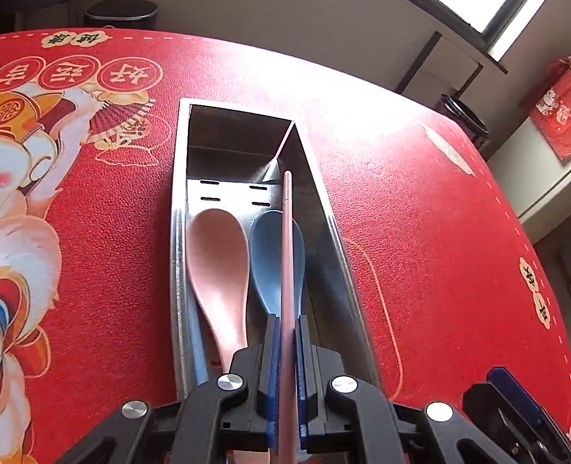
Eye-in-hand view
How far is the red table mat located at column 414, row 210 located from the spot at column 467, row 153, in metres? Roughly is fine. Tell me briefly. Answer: About 0.30 m.
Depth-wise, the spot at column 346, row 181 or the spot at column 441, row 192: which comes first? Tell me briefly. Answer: The spot at column 346, row 181, by the look of it.
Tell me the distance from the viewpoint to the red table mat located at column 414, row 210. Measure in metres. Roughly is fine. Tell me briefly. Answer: 0.30 m.
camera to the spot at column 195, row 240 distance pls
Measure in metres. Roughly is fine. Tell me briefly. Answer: 0.17 m or so.
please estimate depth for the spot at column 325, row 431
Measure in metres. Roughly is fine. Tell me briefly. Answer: Somewhere near 0.06 m.
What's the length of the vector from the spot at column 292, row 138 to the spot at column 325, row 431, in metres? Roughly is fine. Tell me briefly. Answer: roughly 0.21 m
